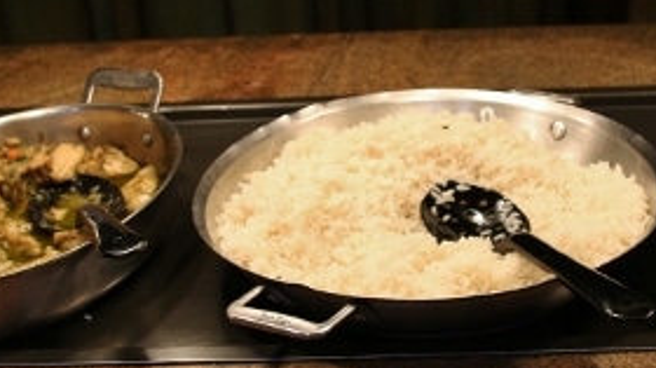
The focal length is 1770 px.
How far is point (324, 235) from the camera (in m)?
1.478
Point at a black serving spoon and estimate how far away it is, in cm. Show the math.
Position in the image: (516, 235)
Opposite edges: (429, 191), (650, 315)
Apparent size = √((650 - 429)² + (315 - 191)²) = 253 px
Real size ≈ 21.0 cm
Distance = focal length × real size / apparent size = 1770 × 21.0 / 253 = 146.9 cm
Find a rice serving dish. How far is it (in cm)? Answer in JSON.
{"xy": [378, 184], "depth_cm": 153.9}
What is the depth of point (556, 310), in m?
1.415
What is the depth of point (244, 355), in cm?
140.0
